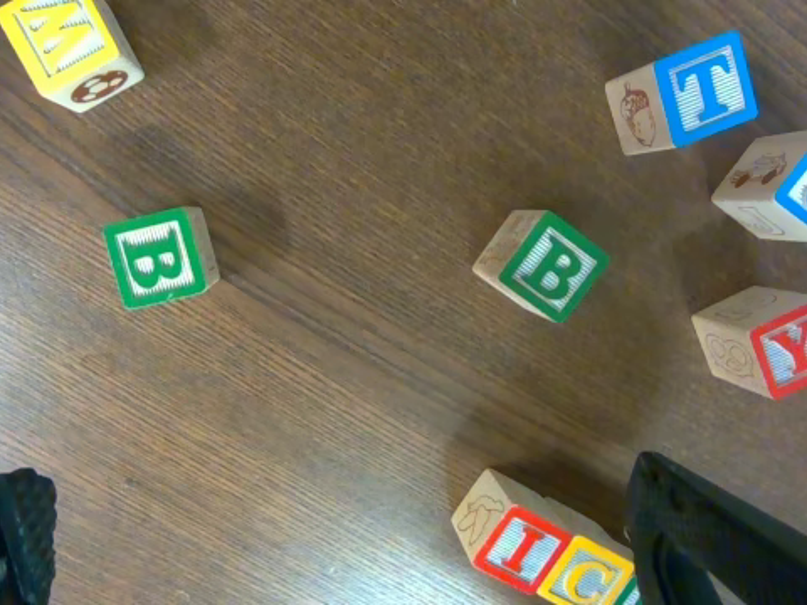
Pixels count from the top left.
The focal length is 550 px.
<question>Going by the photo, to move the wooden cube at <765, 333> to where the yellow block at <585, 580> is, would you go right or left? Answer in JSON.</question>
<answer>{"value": "left"}</answer>
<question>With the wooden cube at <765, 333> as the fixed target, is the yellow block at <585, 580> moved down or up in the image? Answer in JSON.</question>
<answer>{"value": "up"}</answer>
